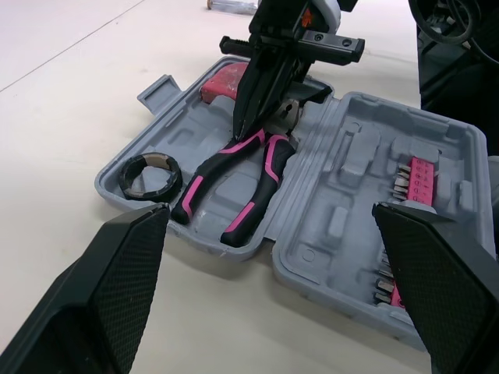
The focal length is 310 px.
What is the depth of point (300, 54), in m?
0.218
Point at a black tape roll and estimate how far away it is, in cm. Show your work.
Pixel: (134, 167)
Edges: (118, 177), (181, 177)
Apparent span = 181 - 118 = 63 px
Real span ~ 4.2 cm
Depth = focal length * real span / apparent span = 310 * 4.2 / 63 = 20.7 cm
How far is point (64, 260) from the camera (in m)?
0.181
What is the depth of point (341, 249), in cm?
18.4
